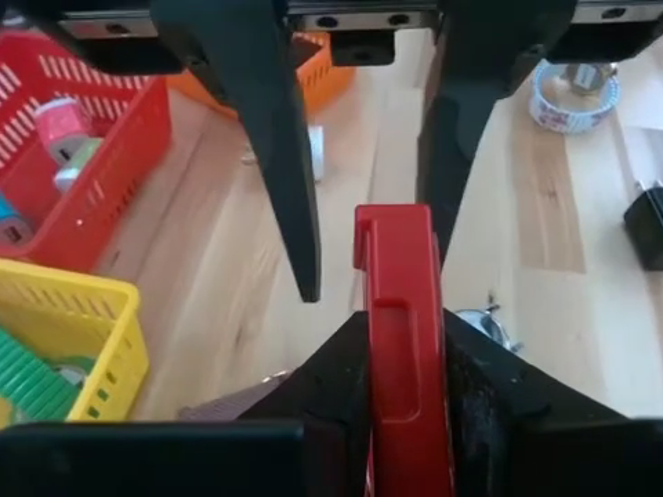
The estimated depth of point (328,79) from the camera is 12 inches.
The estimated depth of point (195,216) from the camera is 11 inches.
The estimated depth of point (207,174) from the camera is 12 inches.
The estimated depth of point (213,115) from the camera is 13 inches.
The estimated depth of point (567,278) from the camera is 10 inches.
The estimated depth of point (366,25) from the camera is 5 inches.
